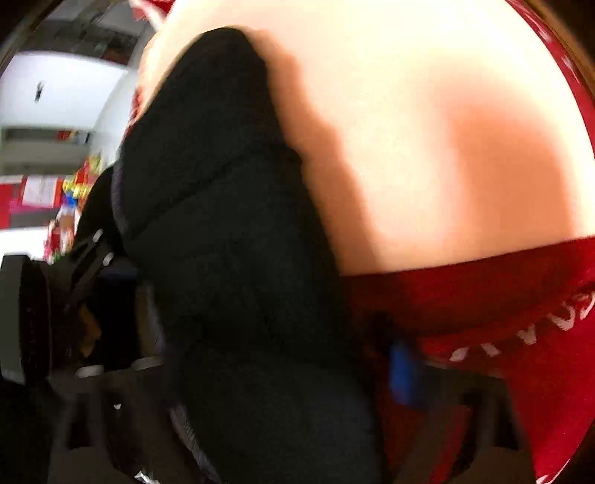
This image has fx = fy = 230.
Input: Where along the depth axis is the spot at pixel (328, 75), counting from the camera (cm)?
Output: Around 9.5 centimetres.
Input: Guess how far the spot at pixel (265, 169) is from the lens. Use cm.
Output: 9.0 centimetres or so.
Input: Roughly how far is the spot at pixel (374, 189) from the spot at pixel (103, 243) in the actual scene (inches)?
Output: Best guess: 8.5 inches.
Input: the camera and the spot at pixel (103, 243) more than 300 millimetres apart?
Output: no
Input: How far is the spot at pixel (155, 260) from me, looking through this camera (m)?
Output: Around 0.127 metres.
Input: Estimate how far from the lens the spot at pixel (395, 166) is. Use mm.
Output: 89 millimetres.
